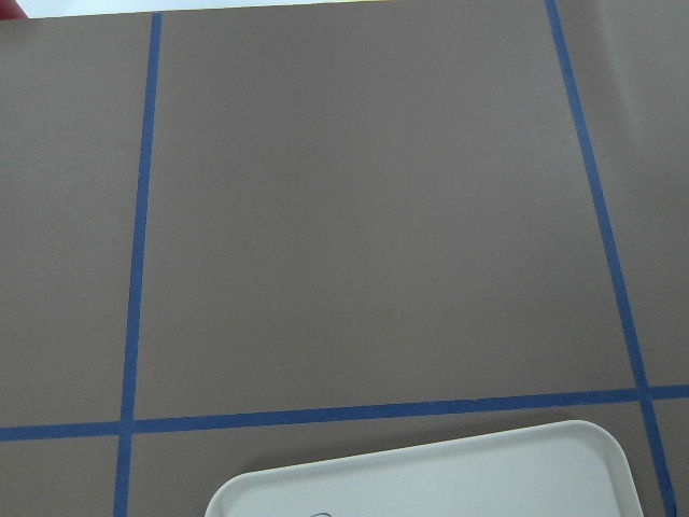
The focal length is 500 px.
From the lens, the point at 74,364 is about thirty-nine centimetres away.
In this image, the depth of the point at 355,399 is roughly thirty-nine centimetres.
From the camera's viewpoint, the closer of the point at 151,425 and the point at 287,59 is the point at 151,425.
Depth comparison of the point at 257,475 and the point at 4,211: the farther is the point at 4,211.
From the point at 82,206 to the point at 355,399 it is twenty-nine centimetres.
The point at 82,206 is at a depth of forty-four centimetres.
